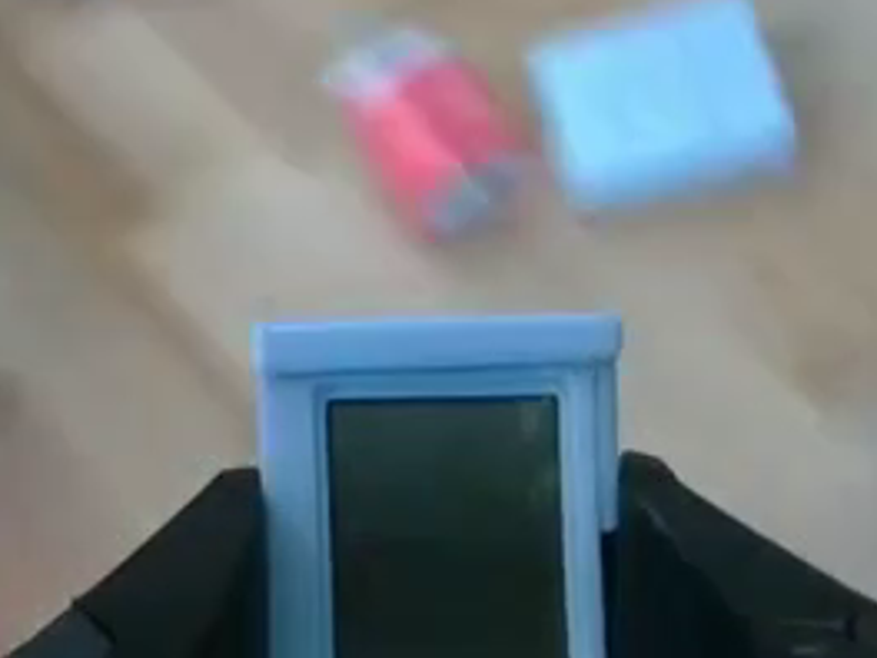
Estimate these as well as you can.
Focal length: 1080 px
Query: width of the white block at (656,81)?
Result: 4.8 centimeters.
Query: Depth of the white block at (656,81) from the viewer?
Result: 22.7 centimeters.
